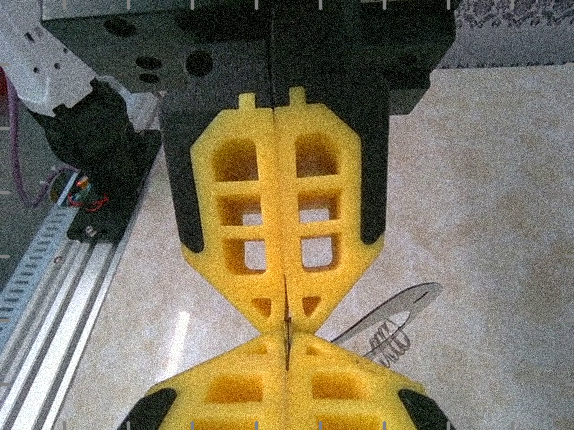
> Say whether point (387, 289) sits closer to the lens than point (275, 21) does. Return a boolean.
false
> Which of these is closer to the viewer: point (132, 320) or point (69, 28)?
point (69, 28)
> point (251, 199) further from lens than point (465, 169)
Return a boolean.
false
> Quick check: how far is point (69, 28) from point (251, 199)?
about 5.6 centimetres
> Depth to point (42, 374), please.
about 34.7 centimetres
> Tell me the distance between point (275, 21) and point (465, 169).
about 44.4 centimetres
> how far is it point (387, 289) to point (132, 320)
about 27.2 centimetres
